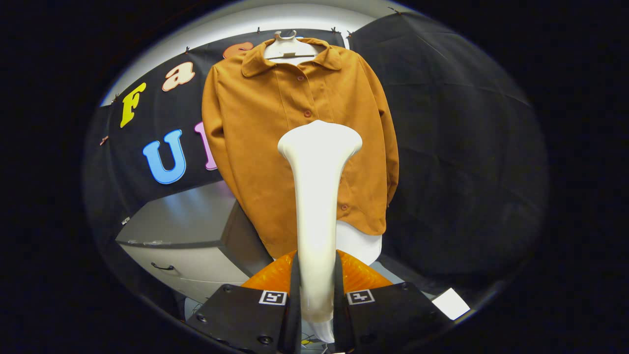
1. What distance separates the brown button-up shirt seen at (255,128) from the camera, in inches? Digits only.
11.7
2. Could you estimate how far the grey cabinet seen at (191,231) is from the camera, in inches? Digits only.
8.8
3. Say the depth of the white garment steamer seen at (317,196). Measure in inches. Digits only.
5.1
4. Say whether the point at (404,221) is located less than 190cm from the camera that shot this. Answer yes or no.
Yes.
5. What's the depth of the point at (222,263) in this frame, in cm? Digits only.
22.2
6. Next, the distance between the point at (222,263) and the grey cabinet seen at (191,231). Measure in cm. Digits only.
9.1
